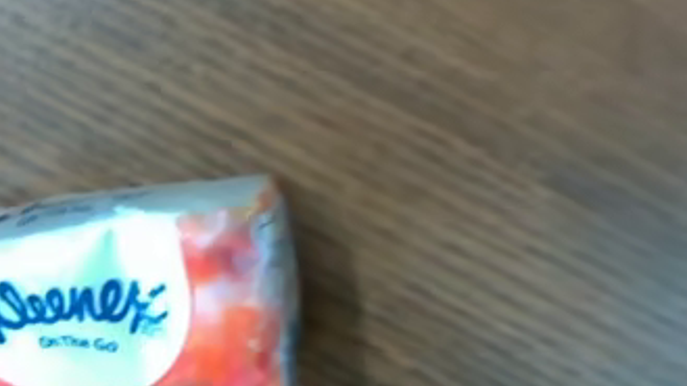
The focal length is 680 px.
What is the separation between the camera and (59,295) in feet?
0.308

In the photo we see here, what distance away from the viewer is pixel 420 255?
119 mm

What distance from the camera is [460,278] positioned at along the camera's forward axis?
11.9 centimetres

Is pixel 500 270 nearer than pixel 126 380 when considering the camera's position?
No

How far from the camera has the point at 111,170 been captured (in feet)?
0.376

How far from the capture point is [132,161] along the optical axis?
4.50 inches

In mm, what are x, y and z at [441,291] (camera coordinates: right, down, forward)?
(17, 17, 120)

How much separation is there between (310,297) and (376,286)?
0.012 meters

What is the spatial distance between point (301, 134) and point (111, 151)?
33mm

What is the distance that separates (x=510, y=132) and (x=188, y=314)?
0.059 metres

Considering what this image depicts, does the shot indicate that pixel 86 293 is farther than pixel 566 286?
No

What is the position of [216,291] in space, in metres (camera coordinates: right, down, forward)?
(-0.018, 0.014, 0.095)

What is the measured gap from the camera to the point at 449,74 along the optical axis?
0.367 feet

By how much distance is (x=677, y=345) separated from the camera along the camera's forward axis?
122mm

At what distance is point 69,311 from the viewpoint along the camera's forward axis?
95 mm

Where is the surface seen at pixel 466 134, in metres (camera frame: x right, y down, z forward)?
(0.020, -0.010, 0.114)

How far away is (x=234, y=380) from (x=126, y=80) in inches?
2.07

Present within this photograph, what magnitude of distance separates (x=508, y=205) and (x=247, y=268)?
4.7 centimetres

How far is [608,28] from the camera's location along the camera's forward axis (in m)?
0.110

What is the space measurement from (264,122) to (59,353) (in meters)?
0.049
